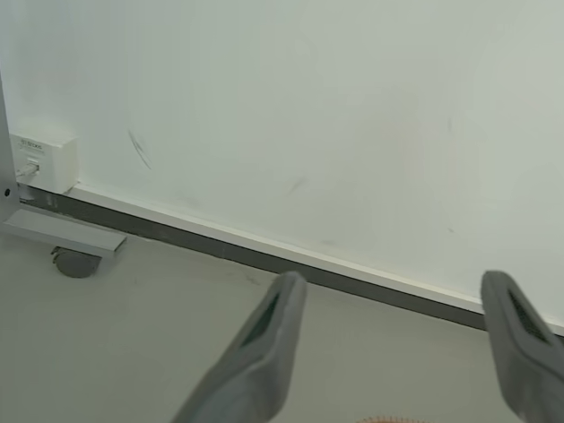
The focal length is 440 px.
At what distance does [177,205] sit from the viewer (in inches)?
32.81

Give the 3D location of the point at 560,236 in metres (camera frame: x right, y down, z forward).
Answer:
(0.479, 0.039, 0.675)

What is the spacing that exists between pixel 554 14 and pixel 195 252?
0.702m

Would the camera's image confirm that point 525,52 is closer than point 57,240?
Yes

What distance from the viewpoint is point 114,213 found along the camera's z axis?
85.4cm

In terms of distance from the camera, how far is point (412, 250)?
29.98 inches

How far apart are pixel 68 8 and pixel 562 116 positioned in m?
0.733

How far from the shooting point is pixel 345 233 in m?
0.779

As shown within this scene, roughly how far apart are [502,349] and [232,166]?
2.325 feet

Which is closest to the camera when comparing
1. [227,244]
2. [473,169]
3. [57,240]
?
[473,169]

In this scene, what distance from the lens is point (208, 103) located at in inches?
28.62

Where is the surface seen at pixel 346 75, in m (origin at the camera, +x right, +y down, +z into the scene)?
(0.095, -0.198, 0.651)

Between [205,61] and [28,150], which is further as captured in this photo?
[28,150]

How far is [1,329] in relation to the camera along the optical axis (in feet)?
2.189

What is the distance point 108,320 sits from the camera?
0.707m

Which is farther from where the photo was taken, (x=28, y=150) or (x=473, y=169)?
(x=28, y=150)

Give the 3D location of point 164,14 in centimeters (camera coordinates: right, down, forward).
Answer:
(-15.8, -27.4, 68.0)

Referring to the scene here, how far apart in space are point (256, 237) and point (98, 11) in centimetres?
41.0

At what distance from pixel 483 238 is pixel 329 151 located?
1.013ft

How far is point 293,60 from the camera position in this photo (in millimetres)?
662

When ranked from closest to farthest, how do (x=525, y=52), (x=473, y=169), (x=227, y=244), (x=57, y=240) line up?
(x=525, y=52)
(x=473, y=169)
(x=57, y=240)
(x=227, y=244)

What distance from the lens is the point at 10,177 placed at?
728 millimetres

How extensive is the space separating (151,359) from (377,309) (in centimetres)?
39.7
